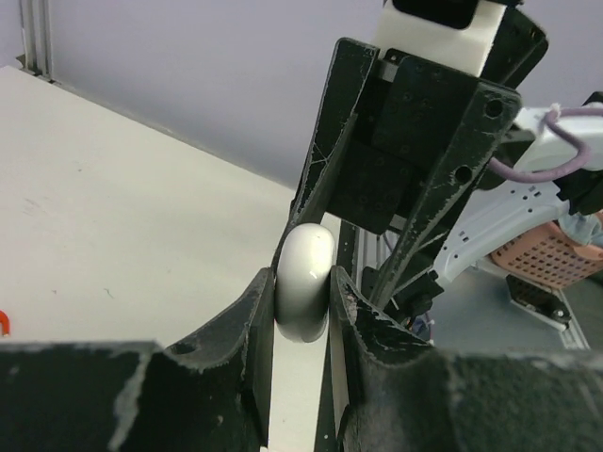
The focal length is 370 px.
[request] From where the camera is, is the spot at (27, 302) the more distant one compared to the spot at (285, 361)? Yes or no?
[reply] No
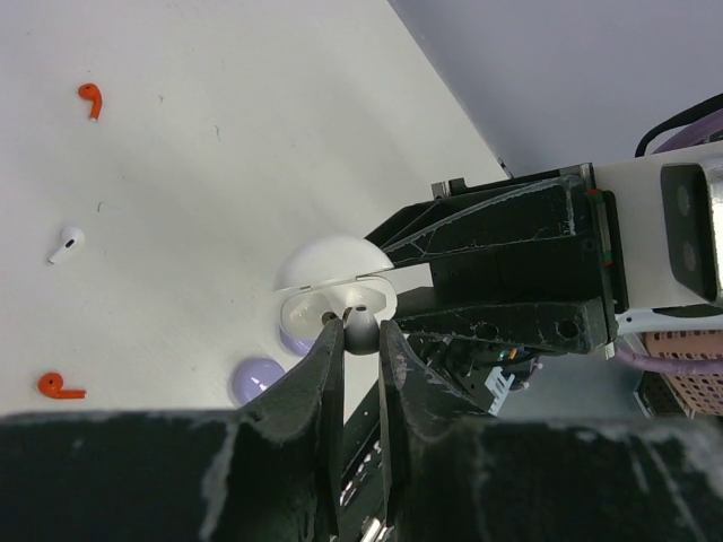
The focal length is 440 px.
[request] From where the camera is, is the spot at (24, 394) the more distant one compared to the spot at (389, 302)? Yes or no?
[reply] Yes
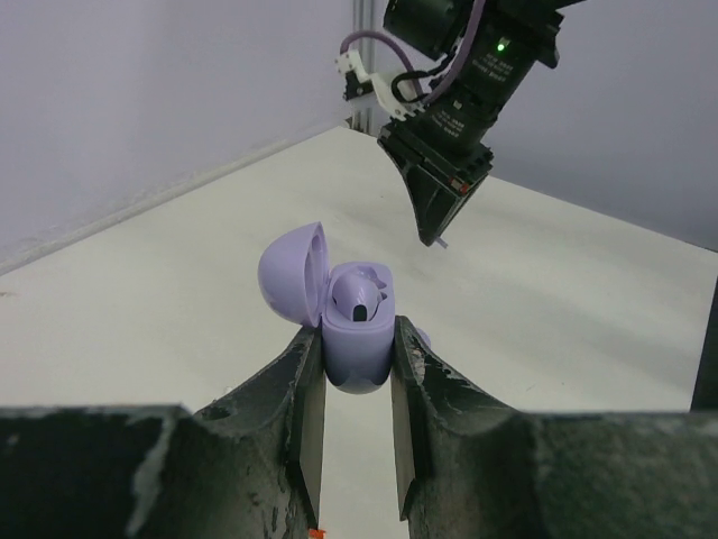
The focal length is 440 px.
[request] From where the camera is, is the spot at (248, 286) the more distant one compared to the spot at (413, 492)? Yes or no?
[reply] Yes
